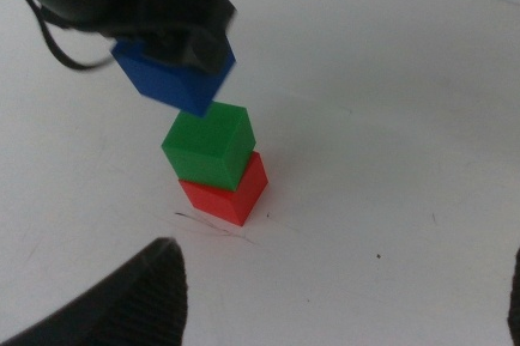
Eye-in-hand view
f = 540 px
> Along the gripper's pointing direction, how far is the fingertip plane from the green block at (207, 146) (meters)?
Looks like 0.274 m.
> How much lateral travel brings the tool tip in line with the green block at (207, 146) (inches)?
Best guess: 3.6 in left.
